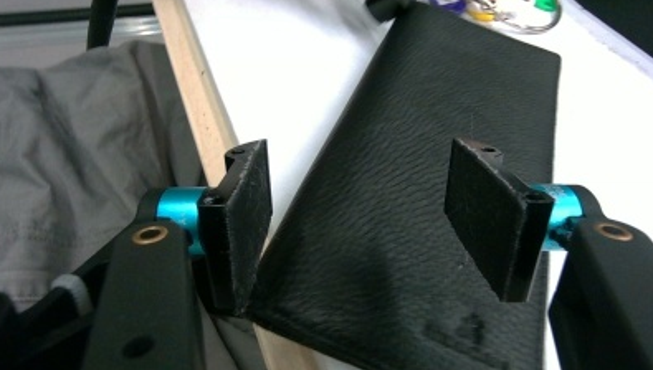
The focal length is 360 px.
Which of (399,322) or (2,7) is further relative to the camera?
(2,7)

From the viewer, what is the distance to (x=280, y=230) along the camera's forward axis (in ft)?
0.444

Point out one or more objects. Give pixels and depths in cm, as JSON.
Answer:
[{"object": "pouch", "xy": [410, 194], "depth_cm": 14.8}]

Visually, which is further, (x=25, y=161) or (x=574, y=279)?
(x=25, y=161)

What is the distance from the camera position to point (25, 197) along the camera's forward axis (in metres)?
0.222

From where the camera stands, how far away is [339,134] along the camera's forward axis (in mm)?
162

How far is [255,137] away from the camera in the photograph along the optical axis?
0.170 meters

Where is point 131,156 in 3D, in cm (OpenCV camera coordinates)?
(-13.7, -2.0, 25.2)

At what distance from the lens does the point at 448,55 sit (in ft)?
0.645

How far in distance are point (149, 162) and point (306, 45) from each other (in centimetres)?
14.3

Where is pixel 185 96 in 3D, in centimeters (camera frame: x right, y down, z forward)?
(-8.0, -5.1, 20.6)

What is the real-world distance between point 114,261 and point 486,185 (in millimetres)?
83

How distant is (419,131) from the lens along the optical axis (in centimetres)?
16.6

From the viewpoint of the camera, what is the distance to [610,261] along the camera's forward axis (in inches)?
2.45

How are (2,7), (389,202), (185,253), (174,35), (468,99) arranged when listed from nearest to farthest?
(185,253) < (389,202) < (468,99) < (174,35) < (2,7)

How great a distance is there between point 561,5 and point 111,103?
34.2 centimetres

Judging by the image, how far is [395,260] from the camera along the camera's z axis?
13.3 centimetres

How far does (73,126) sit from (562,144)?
1.002ft
